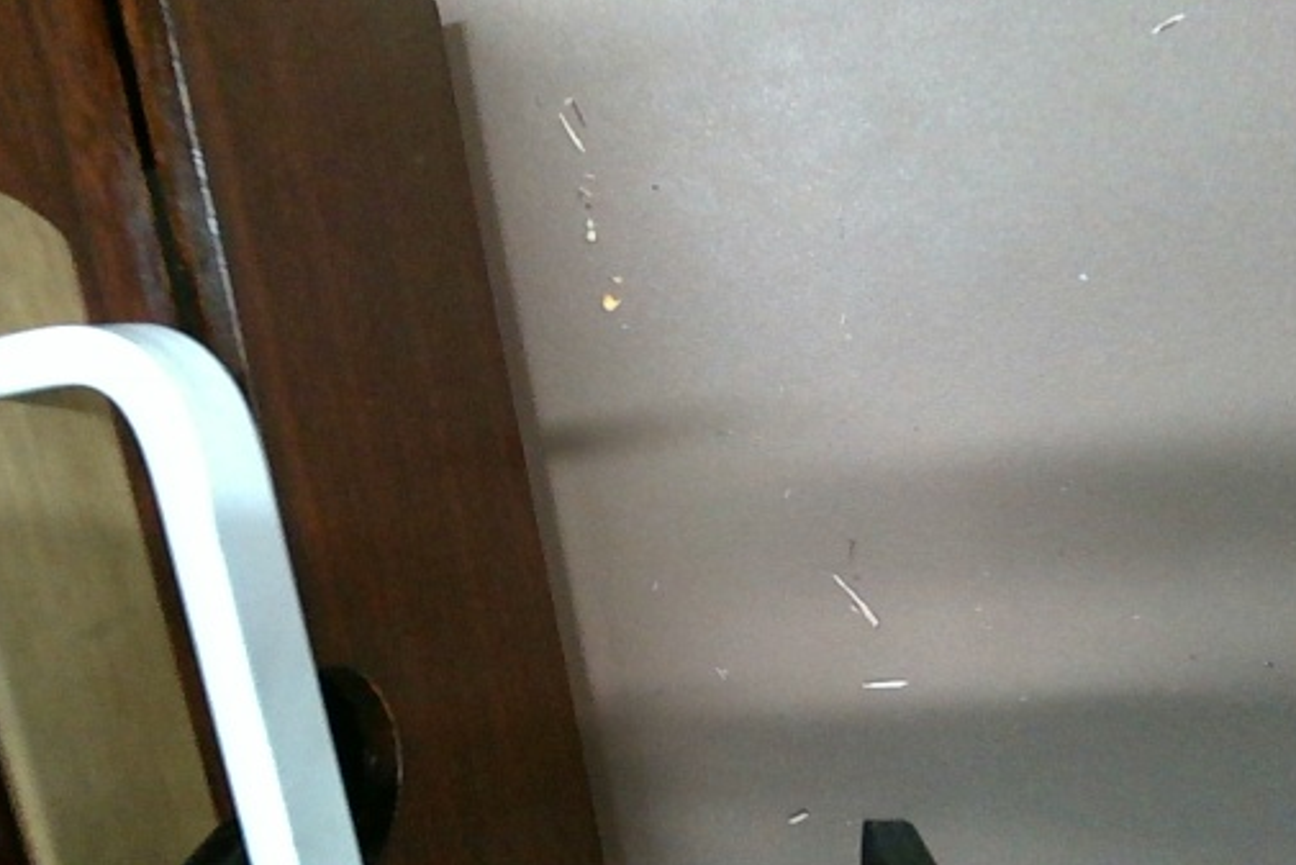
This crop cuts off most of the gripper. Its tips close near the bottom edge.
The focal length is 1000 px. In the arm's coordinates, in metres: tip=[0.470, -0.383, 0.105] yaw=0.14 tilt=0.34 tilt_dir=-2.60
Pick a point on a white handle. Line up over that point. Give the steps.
White handle: pixel (178, 399)
Going straight down, the gripper lands at: (726, 609)
Offset right in the image ≈ -0.033 m
Offset up in the image ≈ 0.079 m
Image right, in the arm's axes = (cos(yaw), sin(yaw)) = (cos(0.14), sin(0.14)) = (0.990, 0.140)
Image up, in the arm's axes = (-sin(yaw), cos(yaw)) = (-0.140, 0.990)
Move = offset right × image right + offset up × image up = -0.033 × (0.990, 0.140) + 0.079 × (-0.140, 0.990) = (-0.044, 0.074) m
New position = tip + move = (0.470, -0.383) + (-0.044, 0.074) = (0.426, -0.309) m
Length of the move = √((-0.044)² + 0.074²) = 0.086 m
Lined up before the move (within 0.02 m)? 0.086 ≥ 0.02, so no
